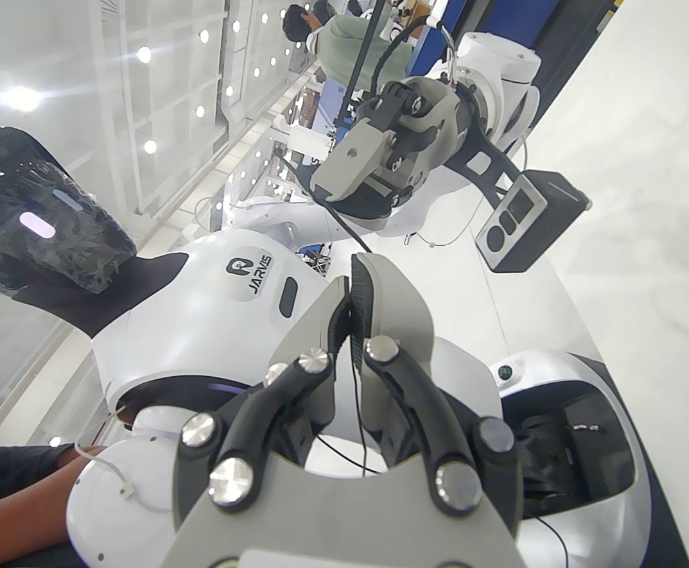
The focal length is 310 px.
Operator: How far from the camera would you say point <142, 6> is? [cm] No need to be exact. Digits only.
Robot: 325
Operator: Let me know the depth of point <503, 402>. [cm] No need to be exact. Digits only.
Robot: 87
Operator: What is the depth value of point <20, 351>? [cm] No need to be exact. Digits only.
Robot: 329
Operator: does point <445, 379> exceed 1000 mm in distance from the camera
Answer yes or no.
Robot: No.
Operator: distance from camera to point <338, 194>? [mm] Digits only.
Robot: 156
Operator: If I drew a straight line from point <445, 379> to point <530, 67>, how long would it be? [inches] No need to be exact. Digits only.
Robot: 17
